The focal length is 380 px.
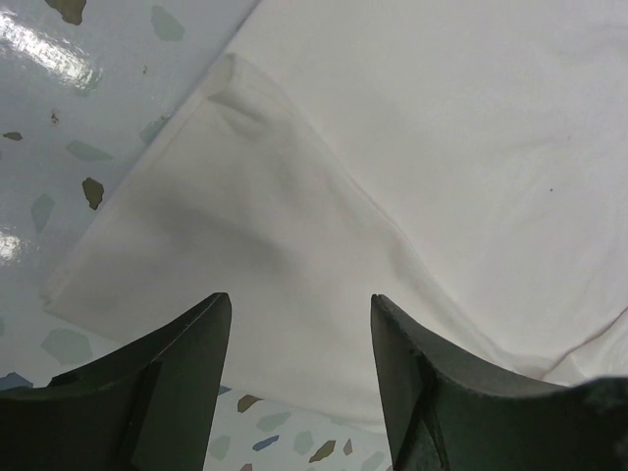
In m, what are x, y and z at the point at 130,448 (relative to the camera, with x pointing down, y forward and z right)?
(0.038, 0.069, -0.034)

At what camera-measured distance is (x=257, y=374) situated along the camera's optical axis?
20.9 cm

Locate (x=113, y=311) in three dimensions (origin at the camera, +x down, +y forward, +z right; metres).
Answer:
(0.032, 0.167, -0.091)

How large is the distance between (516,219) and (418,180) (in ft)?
0.332

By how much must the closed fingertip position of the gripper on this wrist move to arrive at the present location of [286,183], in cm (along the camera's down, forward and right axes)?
(-5.1, 4.0, -0.9)

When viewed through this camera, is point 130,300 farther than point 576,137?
No

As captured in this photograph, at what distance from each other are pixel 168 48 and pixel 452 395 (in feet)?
0.515

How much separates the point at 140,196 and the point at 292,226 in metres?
0.072

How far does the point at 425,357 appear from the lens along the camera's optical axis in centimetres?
8.5

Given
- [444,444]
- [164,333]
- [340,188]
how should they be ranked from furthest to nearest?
[340,188], [164,333], [444,444]

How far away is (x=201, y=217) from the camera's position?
17.3 cm

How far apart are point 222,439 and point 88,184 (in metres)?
0.150

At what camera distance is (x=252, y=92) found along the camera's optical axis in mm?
169

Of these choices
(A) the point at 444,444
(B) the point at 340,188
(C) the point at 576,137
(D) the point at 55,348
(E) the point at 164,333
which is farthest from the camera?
(C) the point at 576,137

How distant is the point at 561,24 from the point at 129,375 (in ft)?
1.010

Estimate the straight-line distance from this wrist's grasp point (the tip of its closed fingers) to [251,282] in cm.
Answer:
5.2

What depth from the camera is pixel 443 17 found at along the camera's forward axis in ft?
0.668

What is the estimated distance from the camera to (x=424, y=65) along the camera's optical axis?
8.12 inches

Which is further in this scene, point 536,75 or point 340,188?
point 536,75

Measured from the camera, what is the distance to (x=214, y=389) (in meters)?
0.123

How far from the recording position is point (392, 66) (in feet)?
0.649

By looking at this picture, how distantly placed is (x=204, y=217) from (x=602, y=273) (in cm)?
37.0

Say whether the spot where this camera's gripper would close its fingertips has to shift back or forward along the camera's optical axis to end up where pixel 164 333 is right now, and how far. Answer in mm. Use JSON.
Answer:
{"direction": "back", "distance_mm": 48}

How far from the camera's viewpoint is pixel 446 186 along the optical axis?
9.31 inches

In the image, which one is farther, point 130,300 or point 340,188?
point 340,188

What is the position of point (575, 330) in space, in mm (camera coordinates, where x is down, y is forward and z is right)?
(87, 360, 243)

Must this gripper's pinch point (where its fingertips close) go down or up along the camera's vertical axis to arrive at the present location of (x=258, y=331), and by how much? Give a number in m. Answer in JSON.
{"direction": "down", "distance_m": 0.024}
